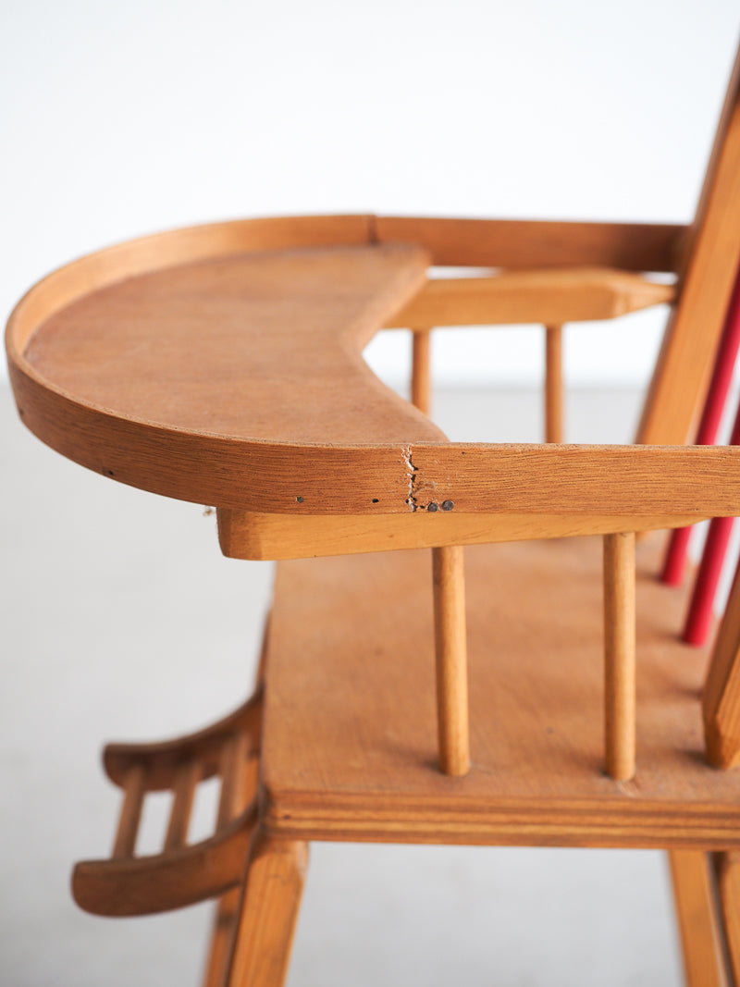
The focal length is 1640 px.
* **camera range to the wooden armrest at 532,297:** 123 centimetres
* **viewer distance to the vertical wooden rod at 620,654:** 94 centimetres
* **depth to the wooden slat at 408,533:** 89 centimetres
